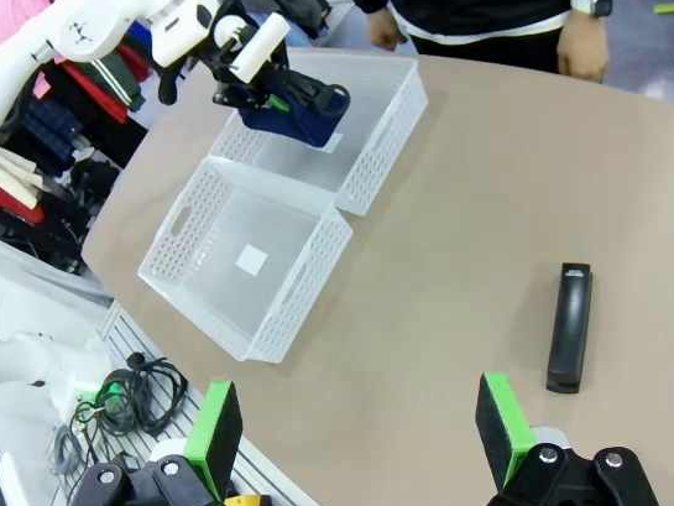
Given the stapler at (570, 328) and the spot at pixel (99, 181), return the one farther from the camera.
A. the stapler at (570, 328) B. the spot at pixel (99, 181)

B.

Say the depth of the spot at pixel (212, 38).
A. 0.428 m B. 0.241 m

A.

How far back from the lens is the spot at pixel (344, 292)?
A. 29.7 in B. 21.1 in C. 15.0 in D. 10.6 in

B.

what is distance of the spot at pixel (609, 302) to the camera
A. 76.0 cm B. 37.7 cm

B.

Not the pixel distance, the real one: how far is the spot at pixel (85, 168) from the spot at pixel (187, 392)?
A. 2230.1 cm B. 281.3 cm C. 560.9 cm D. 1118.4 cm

B.

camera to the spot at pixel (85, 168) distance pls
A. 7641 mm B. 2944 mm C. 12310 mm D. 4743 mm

B.

